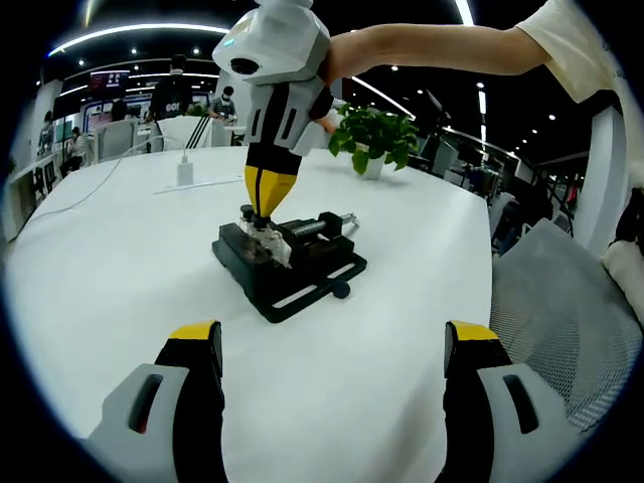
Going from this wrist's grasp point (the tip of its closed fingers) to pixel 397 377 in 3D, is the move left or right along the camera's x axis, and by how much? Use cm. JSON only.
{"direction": "right", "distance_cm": 5.1}

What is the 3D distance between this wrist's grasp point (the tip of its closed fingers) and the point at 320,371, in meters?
0.049

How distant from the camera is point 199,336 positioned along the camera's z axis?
0.073 metres

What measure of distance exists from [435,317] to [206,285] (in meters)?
0.246

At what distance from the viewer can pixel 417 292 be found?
0.243 m

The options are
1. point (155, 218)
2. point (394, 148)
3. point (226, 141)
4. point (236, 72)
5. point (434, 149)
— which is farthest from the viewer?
point (434, 149)

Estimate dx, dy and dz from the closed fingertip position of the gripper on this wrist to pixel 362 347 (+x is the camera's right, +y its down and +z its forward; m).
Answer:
(0.024, 0.038, 0.046)

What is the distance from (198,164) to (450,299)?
2.460 feet

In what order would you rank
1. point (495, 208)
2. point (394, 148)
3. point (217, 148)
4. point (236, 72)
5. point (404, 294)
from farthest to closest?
1. point (495, 208)
2. point (217, 148)
3. point (394, 148)
4. point (404, 294)
5. point (236, 72)

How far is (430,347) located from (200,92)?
6.451 metres

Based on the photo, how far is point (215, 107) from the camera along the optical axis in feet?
11.060

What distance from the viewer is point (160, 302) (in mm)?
143

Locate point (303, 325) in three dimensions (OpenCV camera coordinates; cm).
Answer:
(-2.3, 7.9, 17.2)

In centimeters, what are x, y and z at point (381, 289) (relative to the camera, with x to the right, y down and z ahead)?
(6.0, 6.4, 23.8)

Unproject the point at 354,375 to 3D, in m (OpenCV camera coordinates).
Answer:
(0.019, 0.108, 0.136)

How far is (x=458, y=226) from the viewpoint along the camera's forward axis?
0.530m

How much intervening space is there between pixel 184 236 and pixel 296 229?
0.158 meters

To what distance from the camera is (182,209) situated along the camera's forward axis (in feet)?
0.993

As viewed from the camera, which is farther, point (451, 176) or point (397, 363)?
point (451, 176)

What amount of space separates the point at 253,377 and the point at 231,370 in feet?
0.053

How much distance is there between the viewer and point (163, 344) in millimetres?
111

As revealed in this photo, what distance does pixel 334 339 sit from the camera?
0.541 ft

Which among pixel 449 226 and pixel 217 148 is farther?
pixel 217 148

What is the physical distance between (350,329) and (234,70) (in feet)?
0.775

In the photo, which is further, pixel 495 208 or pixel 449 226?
pixel 495 208

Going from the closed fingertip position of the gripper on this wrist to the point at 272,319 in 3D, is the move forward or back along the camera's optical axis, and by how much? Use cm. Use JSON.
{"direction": "forward", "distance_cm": 4.9}

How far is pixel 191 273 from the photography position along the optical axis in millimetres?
190
